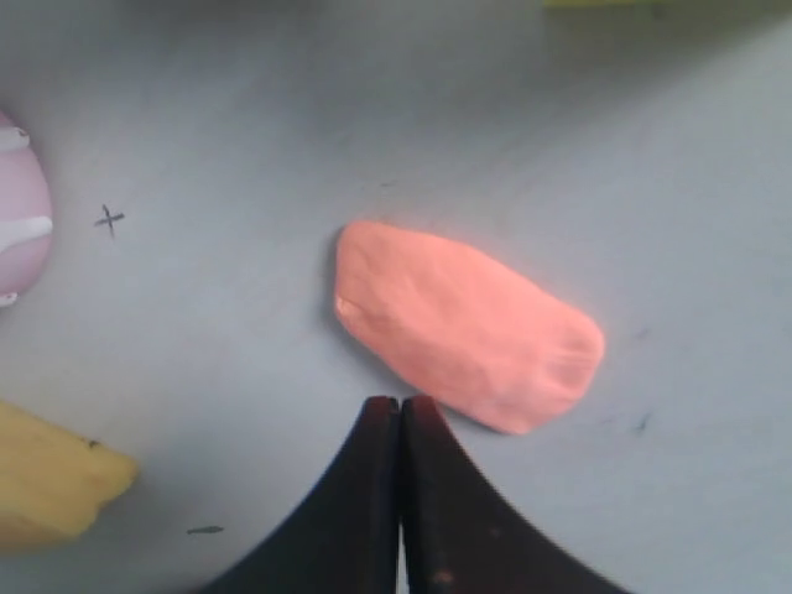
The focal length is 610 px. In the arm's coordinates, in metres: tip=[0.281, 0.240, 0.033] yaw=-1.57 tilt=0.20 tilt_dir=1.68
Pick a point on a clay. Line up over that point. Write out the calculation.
Clay: pixel (463, 327)
Going straight down, the gripper lands at: (428, 350)
Gap right in the image ≈ 0.008 m
Gap up in the image ≈ 0.007 m
Image right, in the arm's axes = (cos(yaw), sin(yaw)) = (cos(-1.57), sin(-1.57)) = (0.001, -1.000)
Image up, in the arm's axes = (-sin(yaw), cos(yaw)) = (1.000, 0.001)
Move = gap right * image right + gap up * image up = 0.008 * (0.001, -1.000) + 0.007 * (1.000, 0.001) = (0.007, -0.008) m
Goal = tip + move = (0.281, 0.240) + (0.007, -0.008) = (0.288, 0.232) m
Distance to move = sqrt(0.007^2 + (-0.008)^2) = 0.011 m
Lined up to begin with (within 0.02 m)? 0.011 < 0.02, so yes
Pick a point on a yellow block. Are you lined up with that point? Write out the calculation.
Yellow block: pixel (58, 477)
Going straight down, the gripper lands at: (428, 350)
Gap right in the image ≈ -0.110 m
Gap up in the image ≈ -0.054 m
Image right, in the arm's axes = (cos(yaw), sin(yaw)) = (cos(-1.57), sin(-1.57)) = (0.001, -1.000)
Image up, in the arm's axes = (-sin(yaw), cos(yaw)) = (1.000, 0.001)
Move = gap right * image right + gap up * image up = -0.110 * (0.001, -1.000) + (-0.054) * (1.000, 0.001) = (-0.054, 0.110) m
Goal = tip + move = (0.281, 0.240) + (-0.054, 0.110) = (0.227, 0.350) m
Distance to move = sqrt((-0.054)^2 + 0.110^2) = 0.123 m
Lined up (within 0.02 m)? 0.123 >= 0.02, so no
